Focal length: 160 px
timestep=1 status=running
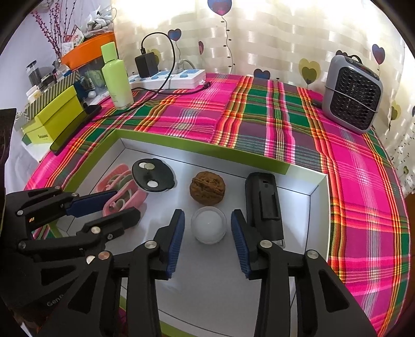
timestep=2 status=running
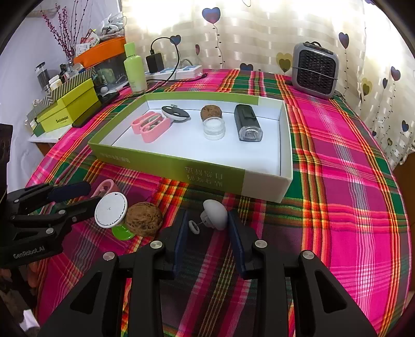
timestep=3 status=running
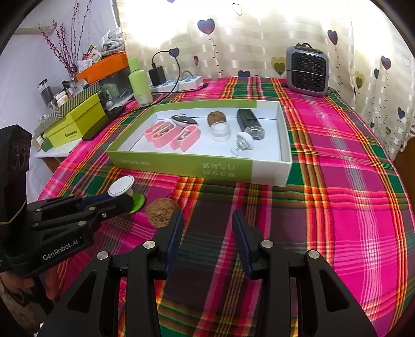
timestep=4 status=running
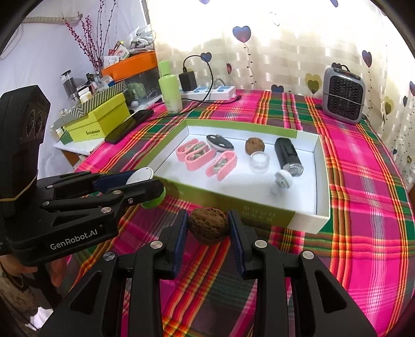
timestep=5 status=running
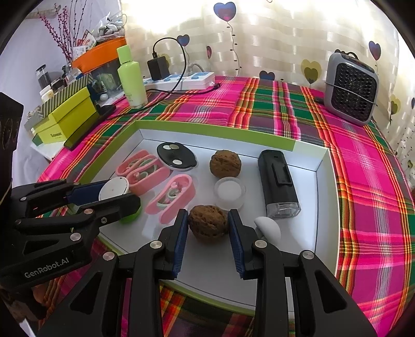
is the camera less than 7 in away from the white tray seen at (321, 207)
Yes.

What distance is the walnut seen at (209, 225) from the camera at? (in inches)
4.1 in.

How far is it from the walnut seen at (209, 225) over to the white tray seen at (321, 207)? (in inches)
4.0 in.

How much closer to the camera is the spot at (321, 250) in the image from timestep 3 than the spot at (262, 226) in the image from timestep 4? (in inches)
2.2 in.

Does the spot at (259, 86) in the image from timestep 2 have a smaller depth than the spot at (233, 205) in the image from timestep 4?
No.

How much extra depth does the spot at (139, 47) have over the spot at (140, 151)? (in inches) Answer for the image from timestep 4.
4.2 in.

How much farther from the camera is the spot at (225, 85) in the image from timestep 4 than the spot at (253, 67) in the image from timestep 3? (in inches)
2.8 in.

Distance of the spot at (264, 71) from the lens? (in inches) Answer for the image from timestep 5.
13.9 in.

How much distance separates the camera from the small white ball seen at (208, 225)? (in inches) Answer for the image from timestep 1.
4.5 in.

